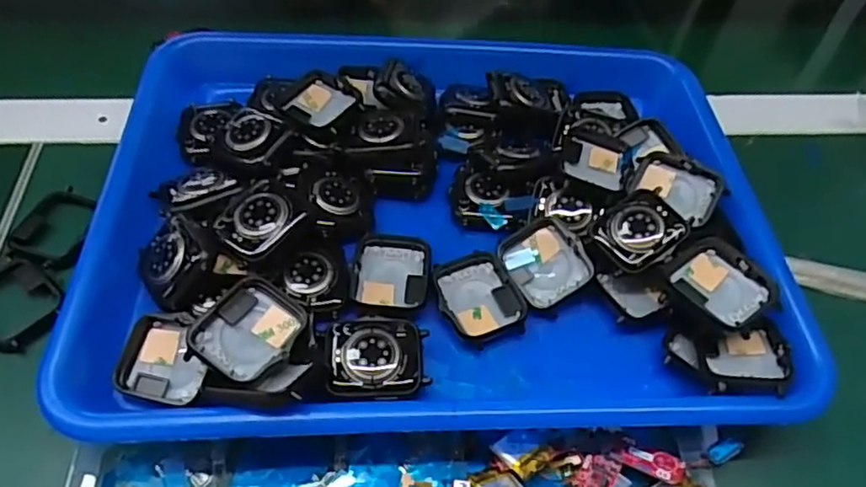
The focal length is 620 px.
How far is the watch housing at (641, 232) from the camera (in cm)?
30.3
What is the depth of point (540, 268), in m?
0.301
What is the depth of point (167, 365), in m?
0.255
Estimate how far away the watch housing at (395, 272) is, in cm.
30.0
